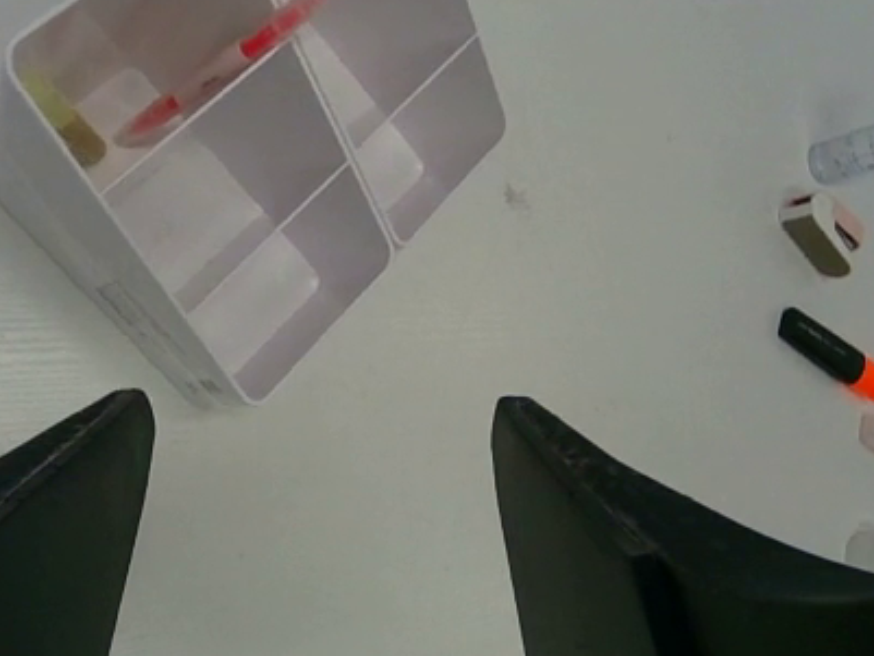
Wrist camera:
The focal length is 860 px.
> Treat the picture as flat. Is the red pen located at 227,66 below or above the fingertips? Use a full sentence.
The red pen located at 227,66 appears above the fingertips in the picture.
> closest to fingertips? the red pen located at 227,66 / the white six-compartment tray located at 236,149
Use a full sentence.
The jaws are nearer to one of the red pen located at 227,66 and the white six-compartment tray located at 236,149, namely the red pen.
